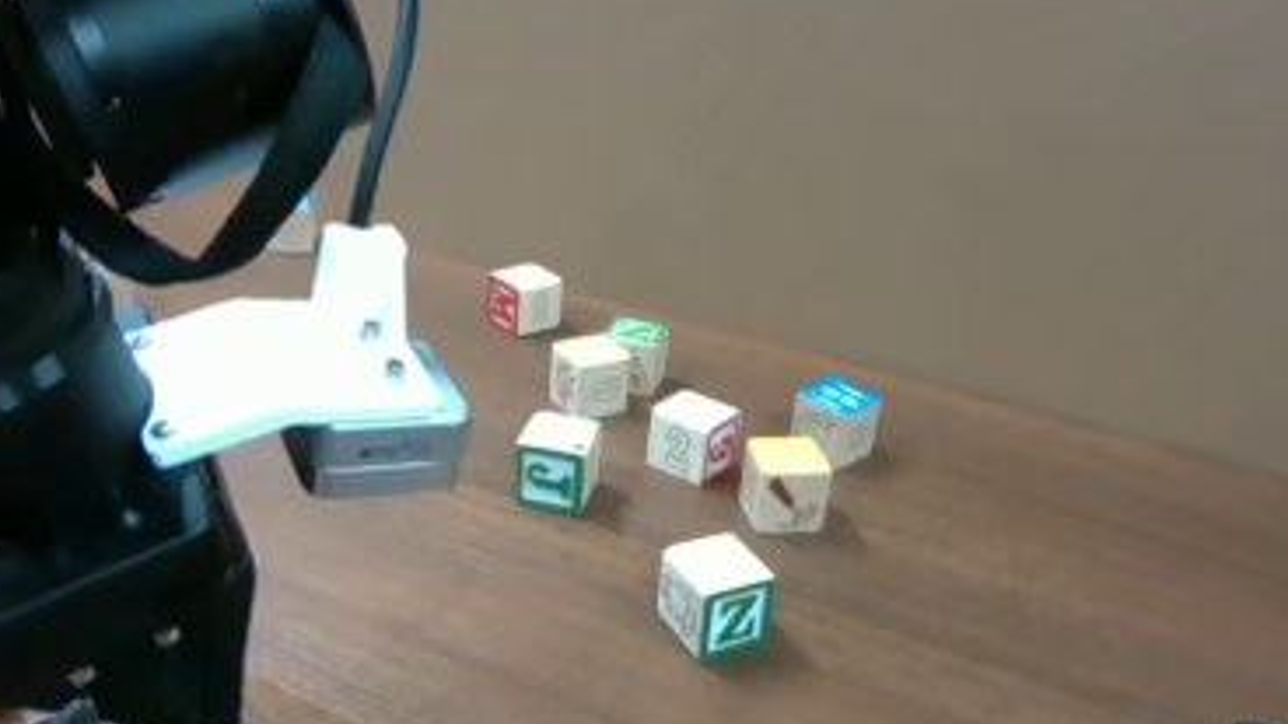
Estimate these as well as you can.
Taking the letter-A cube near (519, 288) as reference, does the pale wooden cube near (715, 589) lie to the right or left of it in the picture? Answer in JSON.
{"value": "right"}
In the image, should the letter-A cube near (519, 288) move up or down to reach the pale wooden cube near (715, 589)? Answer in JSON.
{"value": "down"}
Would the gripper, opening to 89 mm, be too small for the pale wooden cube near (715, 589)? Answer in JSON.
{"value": false}
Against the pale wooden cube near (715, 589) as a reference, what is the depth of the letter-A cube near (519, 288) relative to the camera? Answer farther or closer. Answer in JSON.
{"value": "farther"}
